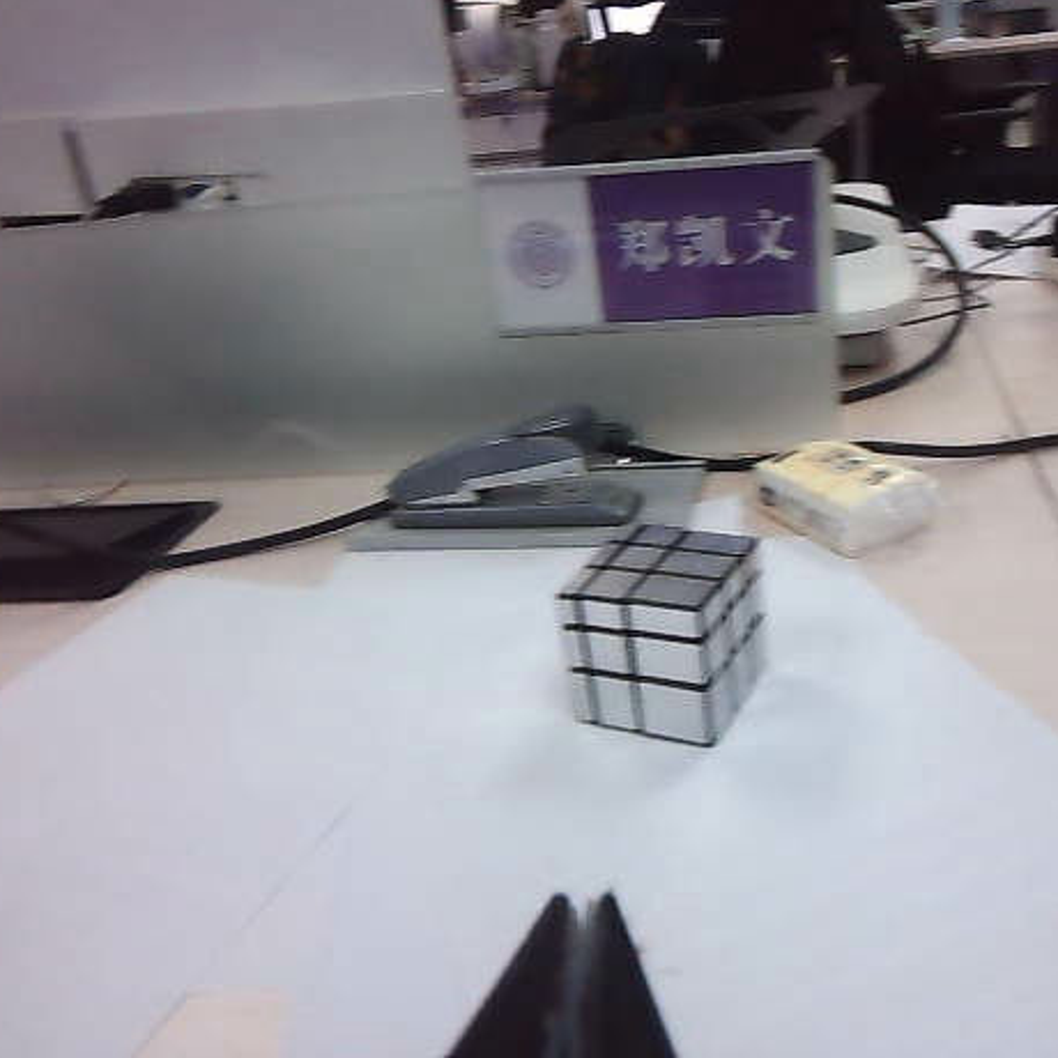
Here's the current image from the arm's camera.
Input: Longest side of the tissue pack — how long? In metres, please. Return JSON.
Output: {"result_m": 0.080}
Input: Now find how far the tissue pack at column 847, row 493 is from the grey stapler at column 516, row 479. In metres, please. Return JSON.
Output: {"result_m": 0.175}
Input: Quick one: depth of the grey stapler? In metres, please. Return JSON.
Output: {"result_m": 0.550}
